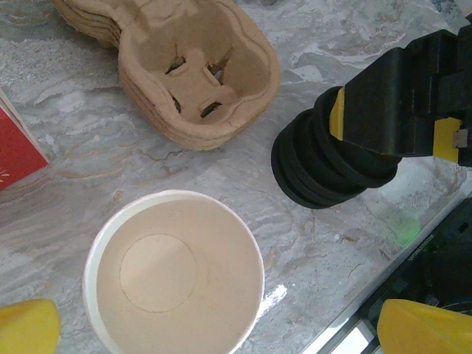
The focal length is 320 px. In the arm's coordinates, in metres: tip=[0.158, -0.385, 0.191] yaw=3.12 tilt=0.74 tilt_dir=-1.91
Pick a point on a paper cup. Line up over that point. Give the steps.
Paper cup: pixel (173, 279)
Spot straight below the gripper: (159, 292)
Error right in the image ≈ 0.011 m
Error up in the image ≈ 0.011 m
Image right, in the arm's axes = (cos(yaw), sin(yaw)) = (cos(3.12), sin(3.12)) = (-1.000, 0.022)
Image up, in the arm's axes = (-sin(yaw), cos(yaw)) = (-0.022, -1.000)
Move = error right × image right + error up × image up = 0.011 × (-1.000, 0.022) + 0.011 × (-0.022, -1.000) = (-0.011, -0.011) m
New position = tip + move = (0.158, -0.385) + (-0.011, -0.011) = (0.147, -0.396) m
Length of the move = √((-0.011)² + (-0.011)²) = 0.016 m
Lined up to begin with (within 0.02 m)? 0.016 < 0.02, so yes
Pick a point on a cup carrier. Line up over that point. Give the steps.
Cup carrier: pixel (193, 74)
Spot straight below the gripper: (159, 292)
Error right in the image ≈ 0.018 m
Error up in the image ≈ 0.177 m
Image right, in the arm's axes = (cos(yaw), sin(yaw)) = (cos(3.12), sin(3.12)) = (-1.000, 0.022)
Image up, in the arm's axes = (-sin(yaw), cos(yaw)) = (-0.022, -1.000)
Move = error right × image right + error up × image up = 0.018 × (-1.000, 0.022) + 0.177 × (-0.022, -1.000) = (-0.022, -0.177) m
New position = tip + move = (0.158, -0.385) + (-0.022, -0.177) = (0.136, -0.562) m
Length of the move = √((-0.022)² + (-0.177)²) = 0.178 m
Lined up to begin with (within 0.02 m)? 0.178 ≥ 0.02, so no
